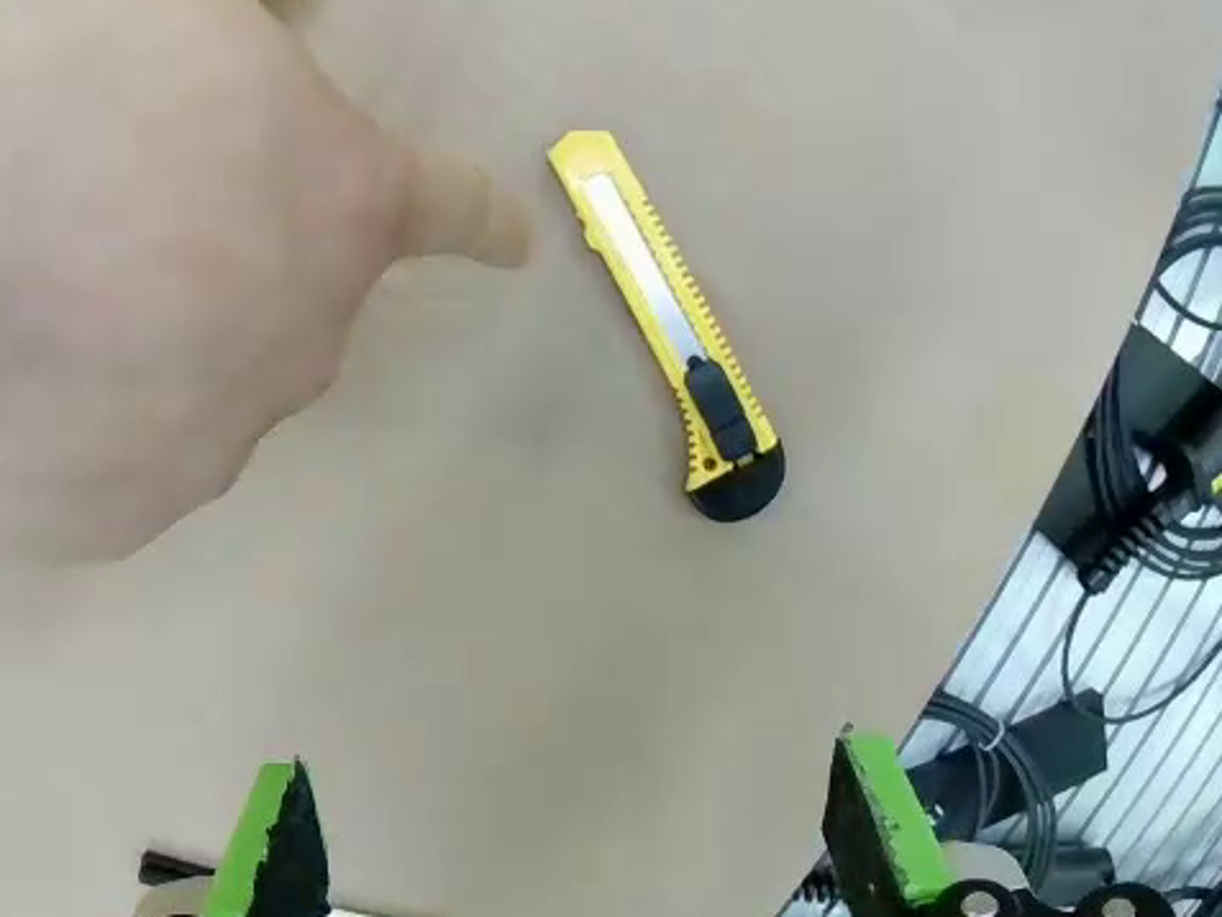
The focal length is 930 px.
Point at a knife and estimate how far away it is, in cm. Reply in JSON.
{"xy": [669, 324], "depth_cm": 31.1}
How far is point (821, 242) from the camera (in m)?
0.310
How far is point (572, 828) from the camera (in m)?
0.365
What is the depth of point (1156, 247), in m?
0.308
